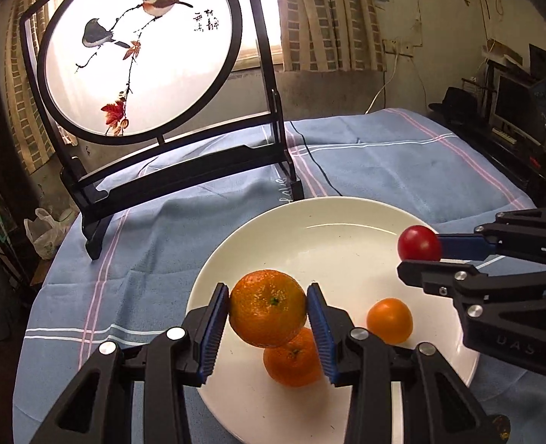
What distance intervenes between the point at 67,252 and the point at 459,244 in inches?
20.90

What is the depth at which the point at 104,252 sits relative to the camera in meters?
0.294

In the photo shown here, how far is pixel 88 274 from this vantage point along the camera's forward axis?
262 millimetres

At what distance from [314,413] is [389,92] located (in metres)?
1.202

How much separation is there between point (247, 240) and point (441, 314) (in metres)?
0.205

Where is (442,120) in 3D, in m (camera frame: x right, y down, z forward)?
(0.882, -0.537, 0.894)

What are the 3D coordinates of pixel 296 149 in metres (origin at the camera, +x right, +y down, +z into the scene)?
(0.047, -0.142, 0.440)

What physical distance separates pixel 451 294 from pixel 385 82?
1134 mm

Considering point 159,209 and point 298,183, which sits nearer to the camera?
point 298,183

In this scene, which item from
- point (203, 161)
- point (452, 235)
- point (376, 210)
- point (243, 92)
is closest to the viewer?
point (452, 235)

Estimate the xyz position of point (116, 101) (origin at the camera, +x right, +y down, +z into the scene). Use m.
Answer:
(-0.208, -0.167, 0.232)

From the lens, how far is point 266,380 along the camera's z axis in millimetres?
148

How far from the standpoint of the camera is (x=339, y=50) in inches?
26.46

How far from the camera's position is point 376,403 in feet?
0.146

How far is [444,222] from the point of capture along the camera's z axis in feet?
0.821

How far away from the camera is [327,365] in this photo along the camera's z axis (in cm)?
7.1

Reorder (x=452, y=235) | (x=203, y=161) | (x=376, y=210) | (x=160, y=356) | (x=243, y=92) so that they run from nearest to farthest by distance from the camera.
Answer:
(x=160, y=356) < (x=452, y=235) < (x=376, y=210) < (x=203, y=161) < (x=243, y=92)

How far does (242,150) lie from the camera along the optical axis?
1.099 feet

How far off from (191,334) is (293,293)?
0.055 meters

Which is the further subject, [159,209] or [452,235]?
[159,209]

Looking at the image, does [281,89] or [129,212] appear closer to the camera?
[129,212]

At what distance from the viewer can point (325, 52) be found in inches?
25.50

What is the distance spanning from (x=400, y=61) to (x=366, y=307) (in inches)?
47.02
